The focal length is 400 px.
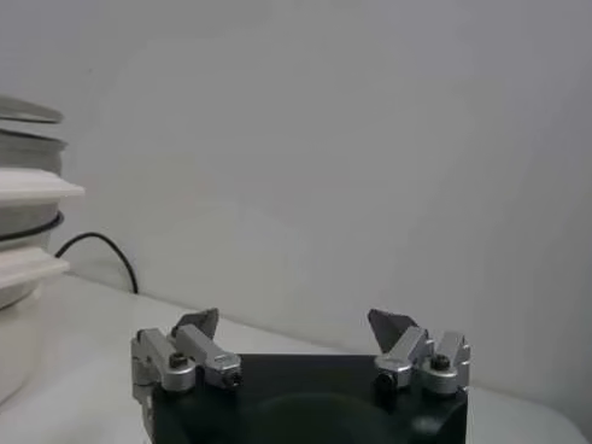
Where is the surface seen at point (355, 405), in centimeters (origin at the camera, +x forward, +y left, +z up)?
(13.4, -2.0, -6.2)

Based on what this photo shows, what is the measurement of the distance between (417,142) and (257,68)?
23.5 cm

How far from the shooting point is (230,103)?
21.55 inches

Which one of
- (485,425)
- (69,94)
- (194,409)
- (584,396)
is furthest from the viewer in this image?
(69,94)

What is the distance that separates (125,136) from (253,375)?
53.6 cm

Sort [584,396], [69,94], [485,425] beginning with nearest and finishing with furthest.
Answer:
[485,425] < [584,396] < [69,94]

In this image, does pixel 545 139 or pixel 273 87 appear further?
pixel 273 87

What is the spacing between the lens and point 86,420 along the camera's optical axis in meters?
0.32

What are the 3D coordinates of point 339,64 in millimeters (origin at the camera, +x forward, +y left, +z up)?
(508, -55, 201)

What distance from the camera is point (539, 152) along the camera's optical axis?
0.46 metres

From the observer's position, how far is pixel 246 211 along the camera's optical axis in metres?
0.56

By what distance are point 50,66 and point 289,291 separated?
0.52m

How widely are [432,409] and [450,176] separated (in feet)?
1.30

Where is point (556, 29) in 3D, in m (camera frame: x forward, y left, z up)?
(0.447, -0.286, 0.212)

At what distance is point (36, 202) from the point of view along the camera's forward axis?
25.6 cm

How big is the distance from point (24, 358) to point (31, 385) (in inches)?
1.66

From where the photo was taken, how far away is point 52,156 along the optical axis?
30.6cm

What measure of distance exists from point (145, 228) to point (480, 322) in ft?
1.58

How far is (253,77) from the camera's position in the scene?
537 mm

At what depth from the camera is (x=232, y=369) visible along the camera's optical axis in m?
0.14

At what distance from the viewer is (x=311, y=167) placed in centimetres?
53.0

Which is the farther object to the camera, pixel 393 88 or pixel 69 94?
pixel 69 94

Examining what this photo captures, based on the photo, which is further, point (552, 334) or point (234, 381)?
point (552, 334)
